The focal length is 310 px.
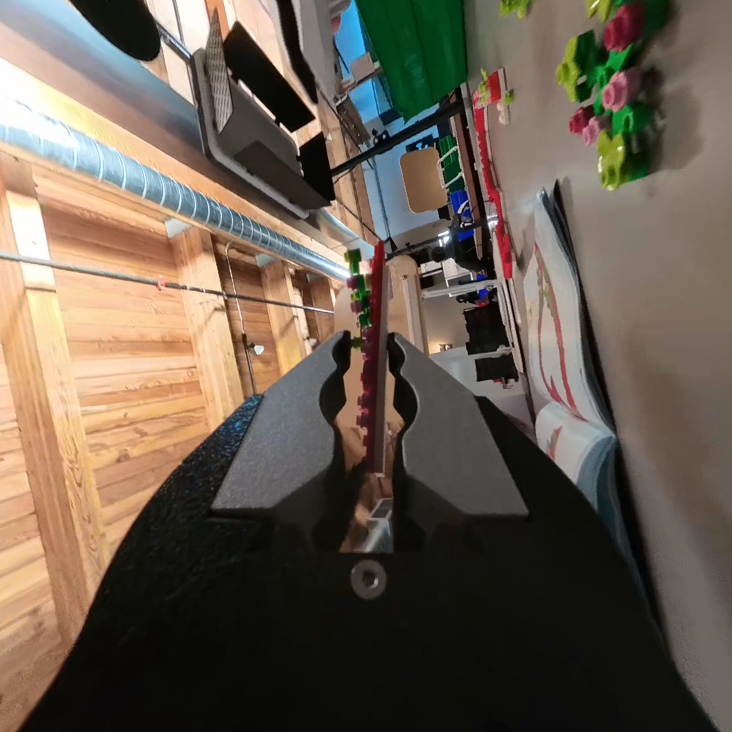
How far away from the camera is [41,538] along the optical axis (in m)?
1.821

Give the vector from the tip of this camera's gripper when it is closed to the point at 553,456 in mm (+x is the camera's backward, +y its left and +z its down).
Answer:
(-47, -121, 74)

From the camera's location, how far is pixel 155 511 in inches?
2.49

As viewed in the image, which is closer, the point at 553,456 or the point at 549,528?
the point at 549,528

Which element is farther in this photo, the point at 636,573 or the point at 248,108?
the point at 248,108

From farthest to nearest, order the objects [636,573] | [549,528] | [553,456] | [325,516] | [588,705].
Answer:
[553,456] > [636,573] > [325,516] > [549,528] > [588,705]

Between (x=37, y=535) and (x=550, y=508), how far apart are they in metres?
2.810

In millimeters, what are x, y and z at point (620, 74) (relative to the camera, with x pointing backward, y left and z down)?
(-71, -59, -68)

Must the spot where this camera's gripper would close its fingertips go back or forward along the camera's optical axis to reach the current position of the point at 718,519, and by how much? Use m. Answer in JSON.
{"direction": "back", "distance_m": 0.074}

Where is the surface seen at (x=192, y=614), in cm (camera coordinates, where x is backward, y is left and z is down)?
(-4.6, 2.6, 3.7)

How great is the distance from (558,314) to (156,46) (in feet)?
6.617

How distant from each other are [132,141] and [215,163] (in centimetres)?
252.2

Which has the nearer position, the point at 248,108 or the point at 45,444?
the point at 248,108

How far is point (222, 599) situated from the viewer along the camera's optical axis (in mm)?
47

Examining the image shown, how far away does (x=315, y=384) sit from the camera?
0.324 feet

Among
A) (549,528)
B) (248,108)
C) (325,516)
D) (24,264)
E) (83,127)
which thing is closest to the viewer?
(549,528)

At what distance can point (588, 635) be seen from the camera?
1.73 inches

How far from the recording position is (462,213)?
5.979 ft

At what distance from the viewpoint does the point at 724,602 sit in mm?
83

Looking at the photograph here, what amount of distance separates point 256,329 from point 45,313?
2192 mm

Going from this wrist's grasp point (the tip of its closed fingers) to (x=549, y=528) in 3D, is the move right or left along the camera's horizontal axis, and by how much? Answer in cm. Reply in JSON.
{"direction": "right", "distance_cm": 3.6}

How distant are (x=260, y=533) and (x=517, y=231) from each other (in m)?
0.331

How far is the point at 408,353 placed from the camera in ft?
0.379

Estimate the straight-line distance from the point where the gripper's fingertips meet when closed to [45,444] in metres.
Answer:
2.433

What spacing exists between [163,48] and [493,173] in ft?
15.151

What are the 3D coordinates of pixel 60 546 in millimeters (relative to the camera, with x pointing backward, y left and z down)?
(-1750, 1742, 1031)

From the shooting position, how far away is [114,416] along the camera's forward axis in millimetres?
2271
